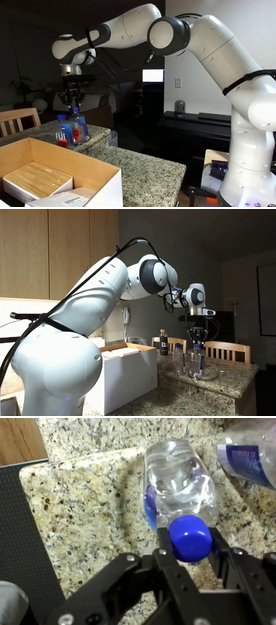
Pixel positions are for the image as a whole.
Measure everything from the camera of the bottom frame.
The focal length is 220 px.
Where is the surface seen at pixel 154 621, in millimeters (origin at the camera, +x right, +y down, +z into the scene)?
(6, 37, 82)

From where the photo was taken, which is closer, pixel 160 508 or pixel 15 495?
pixel 160 508

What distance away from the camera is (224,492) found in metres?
0.315

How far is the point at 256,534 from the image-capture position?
1.109ft

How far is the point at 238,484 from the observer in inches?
12.21

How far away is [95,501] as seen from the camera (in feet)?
1.067

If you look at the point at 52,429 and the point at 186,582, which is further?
the point at 52,429

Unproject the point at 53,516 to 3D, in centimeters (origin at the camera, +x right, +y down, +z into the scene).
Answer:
(-12.7, -0.8, 33.6)

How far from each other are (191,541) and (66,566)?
276mm

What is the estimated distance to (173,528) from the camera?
6.24 inches

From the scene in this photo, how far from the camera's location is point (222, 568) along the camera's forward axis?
0.136 meters

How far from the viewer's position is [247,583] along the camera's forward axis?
0.091 m

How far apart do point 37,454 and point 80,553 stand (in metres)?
1.102

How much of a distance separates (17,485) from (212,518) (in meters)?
1.388

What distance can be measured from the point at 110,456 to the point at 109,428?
121 mm

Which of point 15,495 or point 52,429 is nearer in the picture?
point 52,429

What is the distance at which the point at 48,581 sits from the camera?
61.36 inches

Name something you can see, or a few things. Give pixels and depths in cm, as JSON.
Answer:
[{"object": "cap", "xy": [190, 540], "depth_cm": 14.7}]
